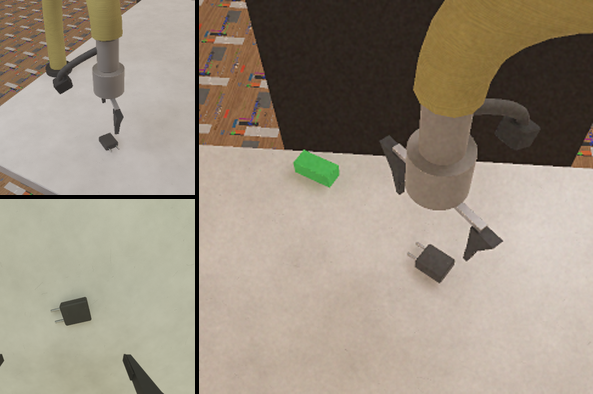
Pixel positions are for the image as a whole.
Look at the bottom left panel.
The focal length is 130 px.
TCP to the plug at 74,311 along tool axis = 77 millimeters
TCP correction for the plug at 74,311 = 7 millimeters right; 7 millimeters up
